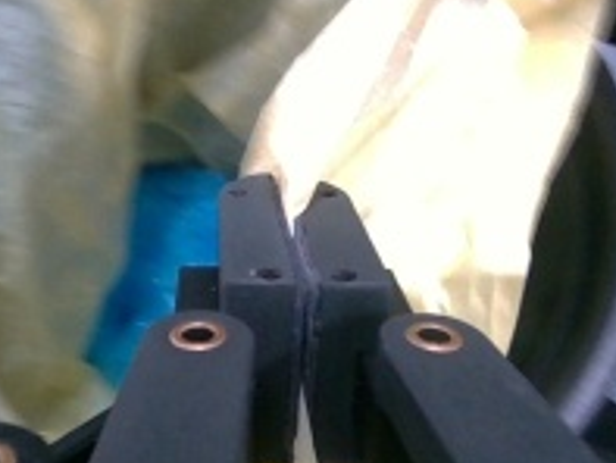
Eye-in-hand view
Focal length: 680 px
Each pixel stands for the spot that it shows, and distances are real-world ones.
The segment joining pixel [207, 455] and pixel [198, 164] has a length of 0.28 meters.
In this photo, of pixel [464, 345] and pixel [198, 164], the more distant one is pixel [198, 164].
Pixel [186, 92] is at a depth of 0.29 meters.
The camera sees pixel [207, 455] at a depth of 0.06 meters.
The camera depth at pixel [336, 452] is 0.09 meters.
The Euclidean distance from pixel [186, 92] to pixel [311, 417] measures 0.23 meters.
